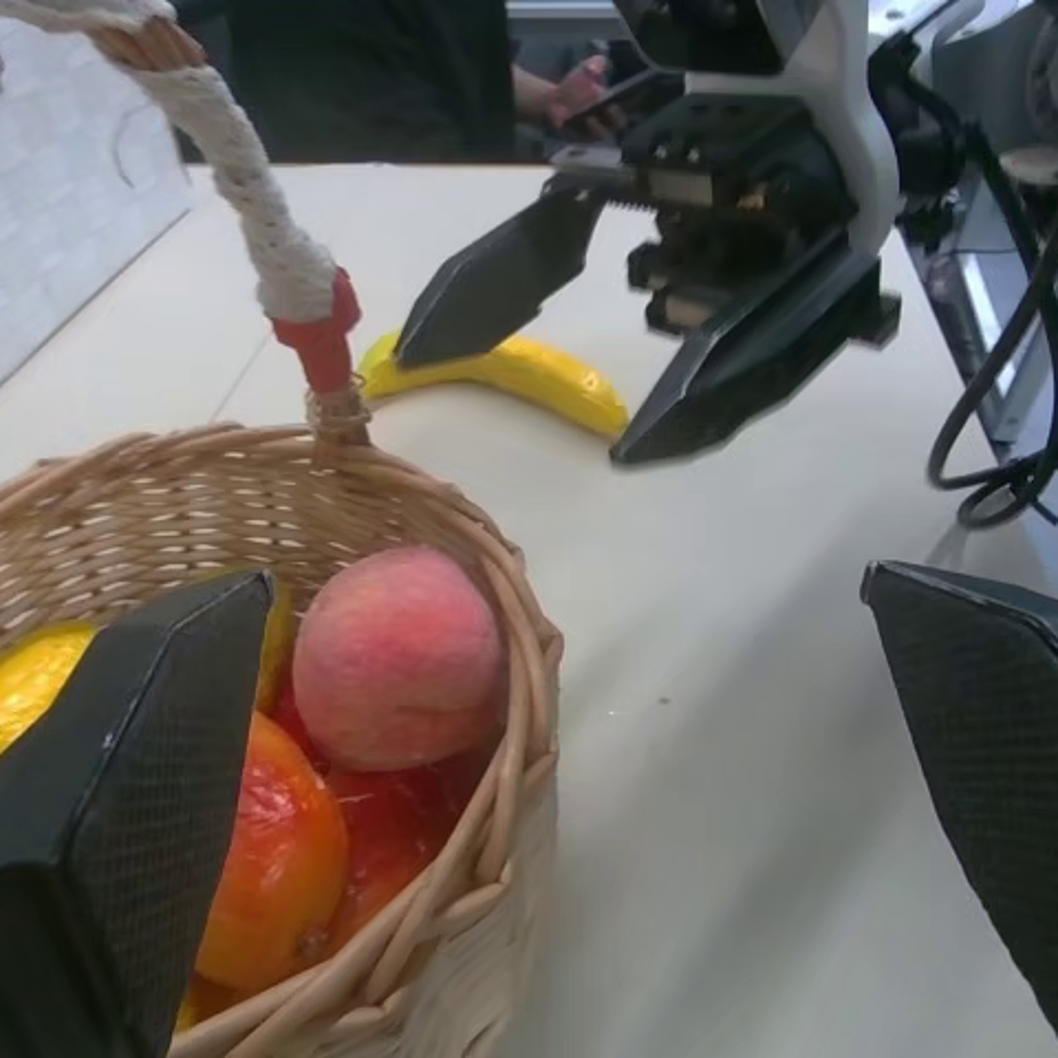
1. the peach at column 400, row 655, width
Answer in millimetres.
54 millimetres
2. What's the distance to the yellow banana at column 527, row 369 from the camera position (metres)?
0.441 metres
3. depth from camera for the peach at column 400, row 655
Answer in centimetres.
21.0 centimetres
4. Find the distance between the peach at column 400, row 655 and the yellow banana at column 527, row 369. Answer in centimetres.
26.2 centimetres
